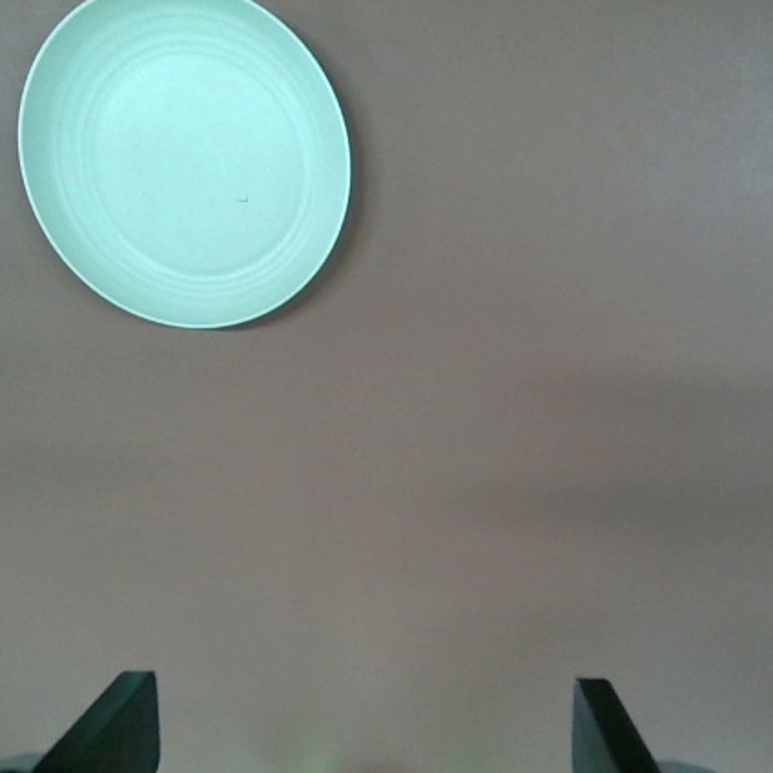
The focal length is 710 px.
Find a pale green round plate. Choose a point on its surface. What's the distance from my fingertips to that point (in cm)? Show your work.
Where the fingertips would meet: pixel (372, 689), depth ≈ 16.4 cm
Pale green round plate: pixel (185, 137), depth ≈ 49.8 cm
Ahead = object depth - fingertip depth = 49.8 - 16.4 = 33.4 cm
Right of the fingertips ≈ -15.5 cm
Down from the fingertips ≈ -27.0 cm
Straight-line distance = sqrt(ahead^2 + right^2 + down^2) = sqrt(33.4^2 + (-15.5)^2 + (-27.0)^2) = 45.7 cm
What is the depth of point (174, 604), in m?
0.624
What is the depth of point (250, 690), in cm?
65.5
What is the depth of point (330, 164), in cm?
49.7
